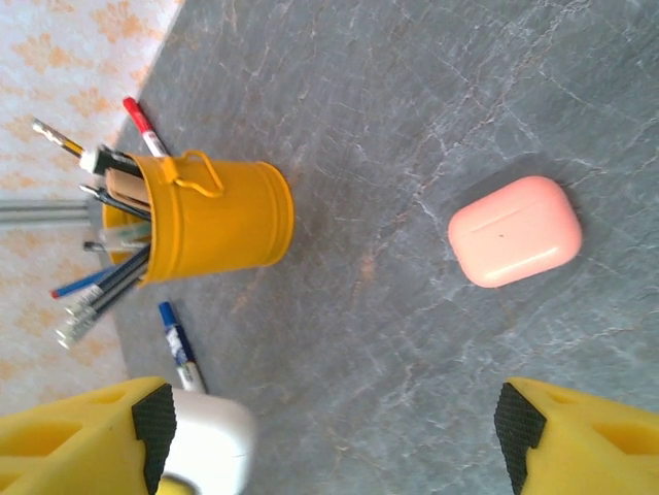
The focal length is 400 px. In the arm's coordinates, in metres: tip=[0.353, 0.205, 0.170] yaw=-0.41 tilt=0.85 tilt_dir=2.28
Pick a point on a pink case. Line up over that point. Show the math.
Pink case: at (518, 232)
Spot straight below the gripper: (554, 290)
Gap right in the picture ≈ -0.011 m
Gap up in the picture ≈ 0.030 m
Picture right, in the arm's axes = (cos(yaw), sin(yaw)) = (cos(-0.41), sin(-0.41)) = (0.917, -0.399)
Picture up, in the arm's axes = (-sin(yaw), cos(yaw)) = (0.399, 0.917)
Move = gap right * picture right + gap up * picture up = -0.011 * (0.917, -0.399) + 0.030 * (0.399, 0.917) = (0.002, 0.032) m
Goal = tip + move = (0.353, 0.205) + (0.002, 0.032) = (0.355, 0.237) m
Distance to move = sqrt(0.002^2 + 0.032^2) = 0.032 m
Lined up before moving (within 0.02 m)? 0.032 >= 0.02, so no
